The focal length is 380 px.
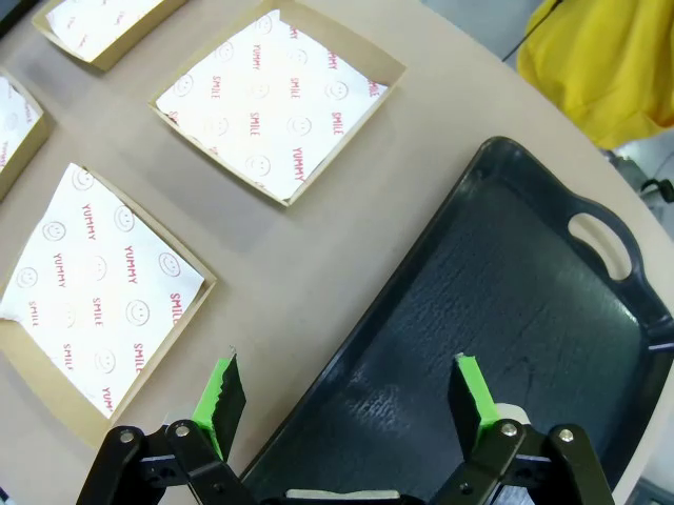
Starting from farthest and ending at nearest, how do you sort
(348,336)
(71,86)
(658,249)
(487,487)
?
(658,249) → (71,86) → (348,336) → (487,487)

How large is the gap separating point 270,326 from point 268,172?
108 millimetres

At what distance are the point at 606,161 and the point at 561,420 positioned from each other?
255mm

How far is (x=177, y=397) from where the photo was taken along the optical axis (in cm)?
23.0

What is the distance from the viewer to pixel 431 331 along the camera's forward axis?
0.834 ft

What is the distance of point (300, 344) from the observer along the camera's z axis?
0.809ft

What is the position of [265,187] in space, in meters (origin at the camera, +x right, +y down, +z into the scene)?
(-0.050, -0.051, 0.261)

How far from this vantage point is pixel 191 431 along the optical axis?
8.7 centimetres

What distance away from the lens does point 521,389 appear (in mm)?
256

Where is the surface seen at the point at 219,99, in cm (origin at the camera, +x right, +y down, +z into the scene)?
(-9.1, -12.5, 26.7)

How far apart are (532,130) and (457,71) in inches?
3.42

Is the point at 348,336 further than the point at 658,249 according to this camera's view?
No

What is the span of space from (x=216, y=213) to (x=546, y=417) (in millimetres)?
295

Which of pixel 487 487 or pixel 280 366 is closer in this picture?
pixel 487 487

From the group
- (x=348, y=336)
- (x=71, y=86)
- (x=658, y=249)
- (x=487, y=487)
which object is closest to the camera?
(x=487, y=487)

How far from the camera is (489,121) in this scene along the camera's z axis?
296mm

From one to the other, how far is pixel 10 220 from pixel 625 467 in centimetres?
56.9

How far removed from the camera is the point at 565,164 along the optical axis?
30.2cm

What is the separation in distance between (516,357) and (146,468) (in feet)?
0.84

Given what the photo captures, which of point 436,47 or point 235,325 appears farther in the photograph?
point 436,47

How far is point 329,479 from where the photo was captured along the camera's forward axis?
228mm

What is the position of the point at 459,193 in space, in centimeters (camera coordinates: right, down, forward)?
(8.6, -4.8, 25.7)

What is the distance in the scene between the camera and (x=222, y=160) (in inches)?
10.11
